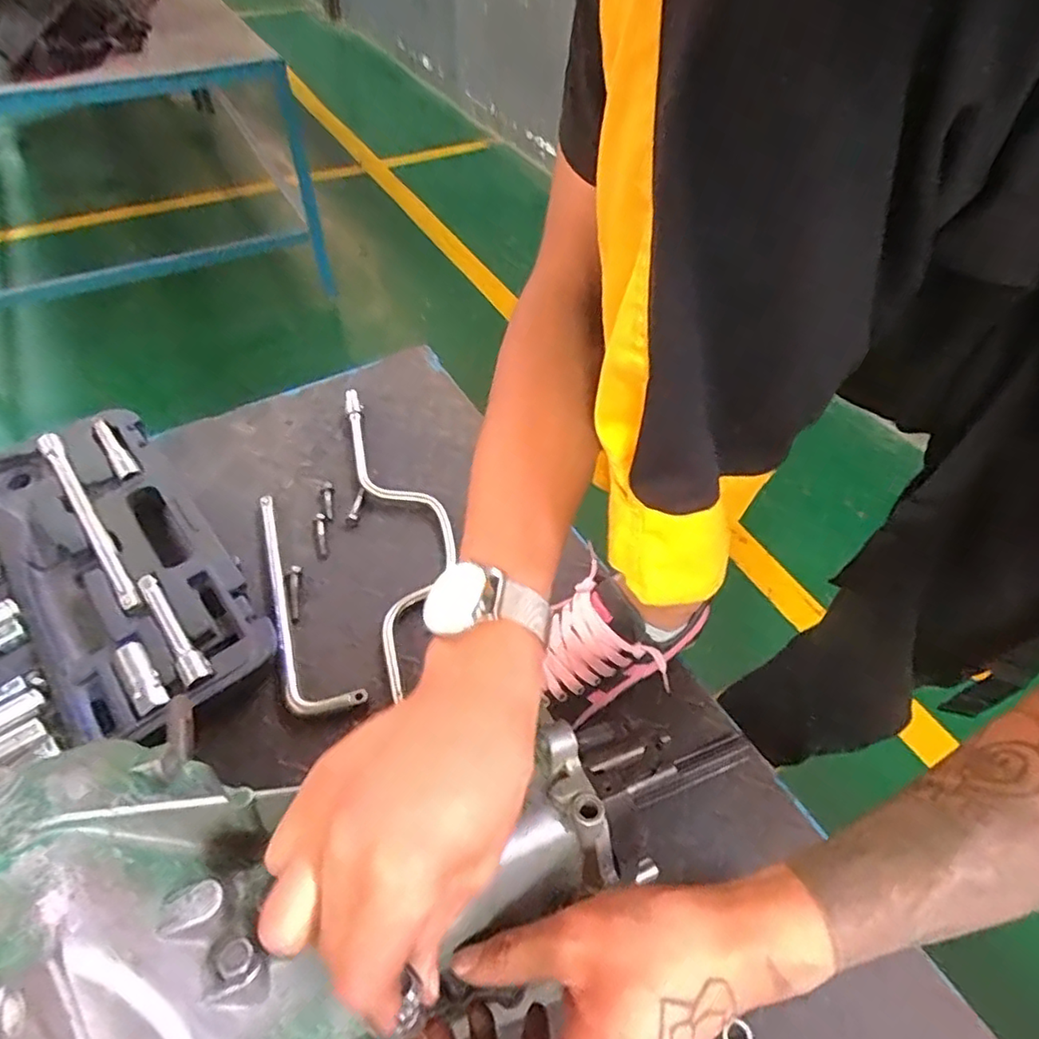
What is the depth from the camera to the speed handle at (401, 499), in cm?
63.5
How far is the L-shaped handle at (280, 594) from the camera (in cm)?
57.0
